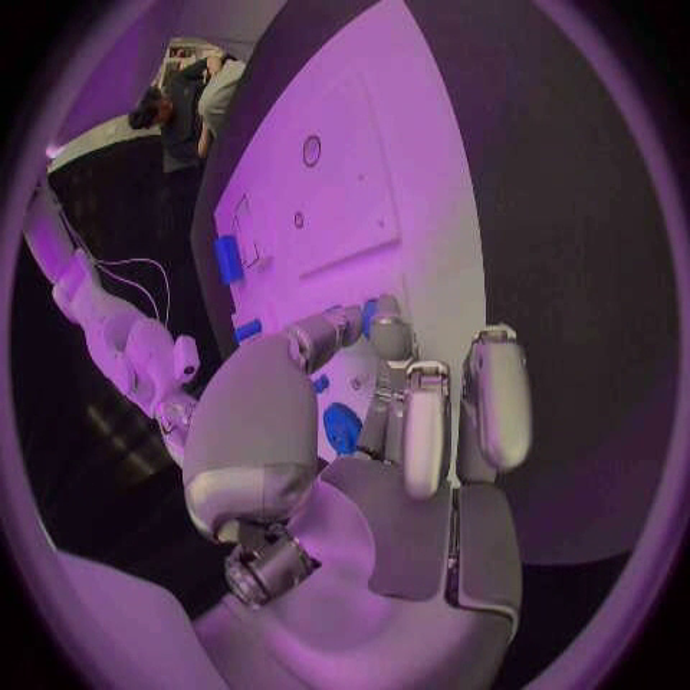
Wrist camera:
1. Farther one, point column 288, row 191 or point column 430, row 292?
point column 288, row 191
2. Farther one, point column 350, row 397 or point column 295, row 214?
point column 350, row 397
3. Farther one, point column 375, row 283 or point column 429, row 246?
point column 375, row 283
4. From this vantage point, how far off is point column 269, row 278, in m? Leave out the unit.
0.223
